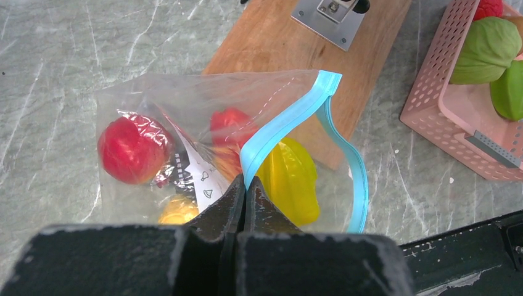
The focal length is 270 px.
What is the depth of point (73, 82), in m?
0.319
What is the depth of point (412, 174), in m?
0.406
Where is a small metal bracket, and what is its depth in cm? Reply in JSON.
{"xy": [327, 16], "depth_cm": 39.6}
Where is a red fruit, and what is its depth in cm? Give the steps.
Location: (135, 141)
Endpoints: (111, 175), (156, 121)
Size in pixels = √((156 - 111)² + (175 - 121)²) = 70 px
Actual size ≈ 7.2 cm
Distance from the camera = focal length · actual size / size in pixels = 270 · 7.2 / 70 = 27.8 cm
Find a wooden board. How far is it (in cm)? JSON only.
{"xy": [269, 44], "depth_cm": 37.3}
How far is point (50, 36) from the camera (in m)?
0.321
